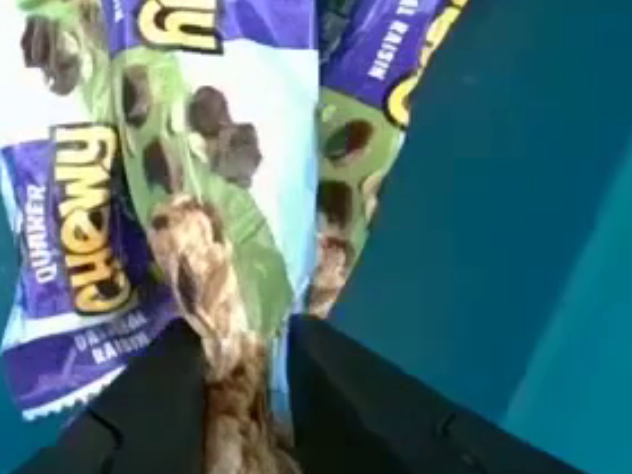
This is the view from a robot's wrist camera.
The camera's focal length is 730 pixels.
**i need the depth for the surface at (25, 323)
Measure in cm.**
That's 11.5 cm.

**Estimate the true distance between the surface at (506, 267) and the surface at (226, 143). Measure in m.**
The distance is about 0.091 m.

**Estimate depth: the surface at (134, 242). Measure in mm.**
It's about 116 mm away.

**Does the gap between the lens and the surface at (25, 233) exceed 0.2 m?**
No

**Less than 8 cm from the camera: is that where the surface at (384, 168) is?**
No

